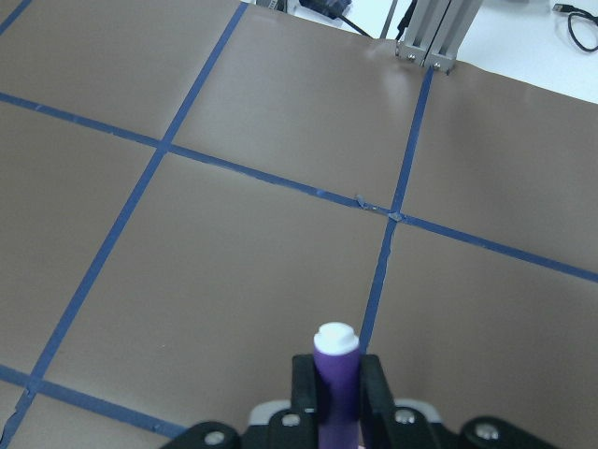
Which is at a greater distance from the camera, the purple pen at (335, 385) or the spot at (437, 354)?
The spot at (437, 354)
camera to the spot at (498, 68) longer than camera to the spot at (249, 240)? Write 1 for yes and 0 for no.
1
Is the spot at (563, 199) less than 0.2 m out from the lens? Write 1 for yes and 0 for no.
0
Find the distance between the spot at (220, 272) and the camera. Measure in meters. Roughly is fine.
0.39 m
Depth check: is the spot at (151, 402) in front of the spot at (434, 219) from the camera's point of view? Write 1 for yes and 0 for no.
1
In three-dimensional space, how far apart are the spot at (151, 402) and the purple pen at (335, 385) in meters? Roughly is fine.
0.26 m
